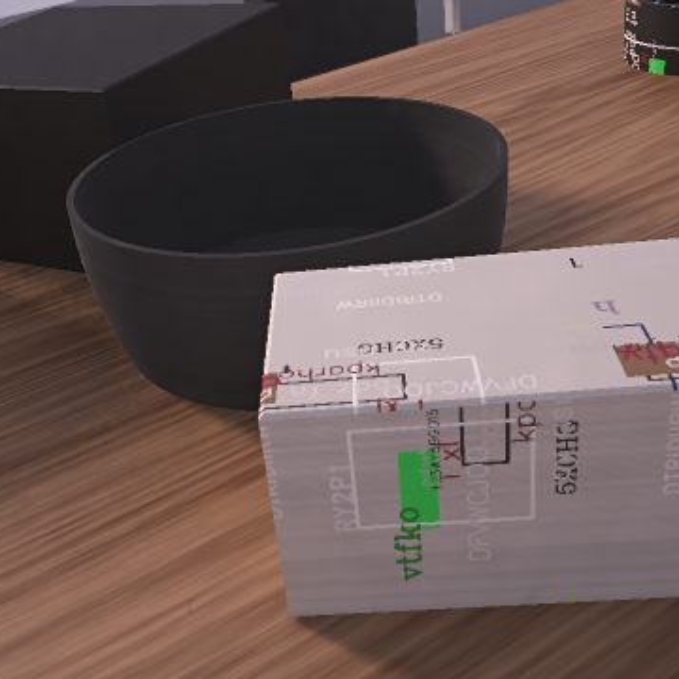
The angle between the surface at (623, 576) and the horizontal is 90 deg.
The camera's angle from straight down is 60 deg.
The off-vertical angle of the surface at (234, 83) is 0 deg.
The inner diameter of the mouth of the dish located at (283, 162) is 0.108 m.
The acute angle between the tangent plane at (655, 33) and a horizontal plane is 89 deg.
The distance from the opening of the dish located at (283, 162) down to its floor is 0.040 m.
